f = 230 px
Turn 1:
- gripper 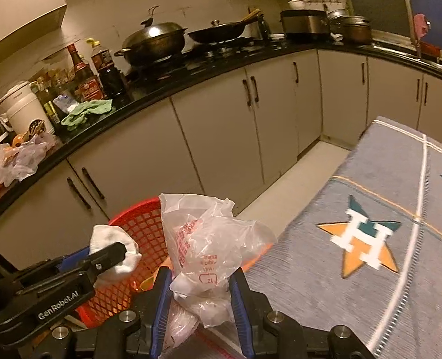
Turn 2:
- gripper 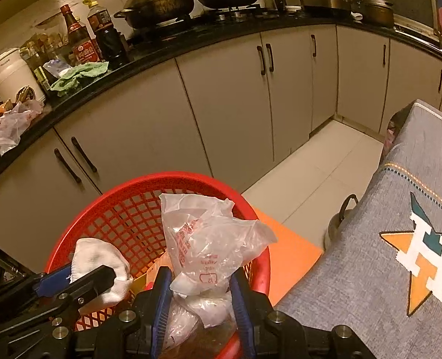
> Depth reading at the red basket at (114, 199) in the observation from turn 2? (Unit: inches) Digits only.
8.7
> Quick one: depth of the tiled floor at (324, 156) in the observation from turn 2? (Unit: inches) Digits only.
49.9
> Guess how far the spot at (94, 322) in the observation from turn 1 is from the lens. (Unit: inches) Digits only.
6.8
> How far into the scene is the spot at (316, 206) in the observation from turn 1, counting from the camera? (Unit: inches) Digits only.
9.6
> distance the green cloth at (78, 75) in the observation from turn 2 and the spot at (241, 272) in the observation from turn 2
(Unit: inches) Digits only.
27.0
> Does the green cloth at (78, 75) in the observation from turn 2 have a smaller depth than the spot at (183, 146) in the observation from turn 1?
Yep.
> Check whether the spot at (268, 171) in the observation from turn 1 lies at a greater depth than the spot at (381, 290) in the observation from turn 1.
Yep.
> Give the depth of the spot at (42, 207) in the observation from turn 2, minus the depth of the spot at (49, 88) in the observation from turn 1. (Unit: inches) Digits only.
-5.0
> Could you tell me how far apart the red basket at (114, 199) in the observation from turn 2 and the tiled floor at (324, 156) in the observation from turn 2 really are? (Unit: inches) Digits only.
51.0
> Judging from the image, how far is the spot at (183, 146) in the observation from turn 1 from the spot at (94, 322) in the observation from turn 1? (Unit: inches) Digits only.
28.1
